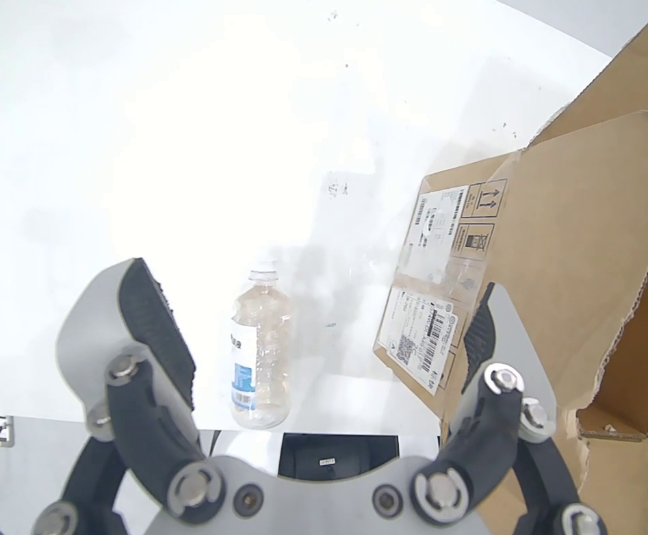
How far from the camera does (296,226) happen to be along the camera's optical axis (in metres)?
0.39

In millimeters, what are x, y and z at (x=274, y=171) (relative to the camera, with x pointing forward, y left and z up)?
(374, 57, 110)

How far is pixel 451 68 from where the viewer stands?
1.332 ft

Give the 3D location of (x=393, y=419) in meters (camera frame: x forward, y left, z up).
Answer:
(0.454, -0.097, -0.213)

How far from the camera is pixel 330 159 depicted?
38.7 centimetres

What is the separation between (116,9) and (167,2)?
5.2 centimetres

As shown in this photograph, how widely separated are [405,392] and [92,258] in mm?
420

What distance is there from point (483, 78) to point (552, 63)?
121mm

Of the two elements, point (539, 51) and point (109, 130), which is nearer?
point (109, 130)

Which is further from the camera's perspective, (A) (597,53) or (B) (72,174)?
(A) (597,53)

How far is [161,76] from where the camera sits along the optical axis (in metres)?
0.33

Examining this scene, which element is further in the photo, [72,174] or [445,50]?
[445,50]

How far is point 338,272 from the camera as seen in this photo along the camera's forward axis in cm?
40.7

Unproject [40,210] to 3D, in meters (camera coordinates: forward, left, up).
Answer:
(0.324, 0.295, 0.060)

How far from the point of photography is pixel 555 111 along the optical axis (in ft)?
1.48

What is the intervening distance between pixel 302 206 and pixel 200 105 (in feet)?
0.51

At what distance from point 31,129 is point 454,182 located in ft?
1.43

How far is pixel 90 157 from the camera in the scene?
330mm

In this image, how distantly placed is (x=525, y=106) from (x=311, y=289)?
0.38m

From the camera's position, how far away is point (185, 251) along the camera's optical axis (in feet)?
1.19

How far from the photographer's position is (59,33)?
30.6 cm
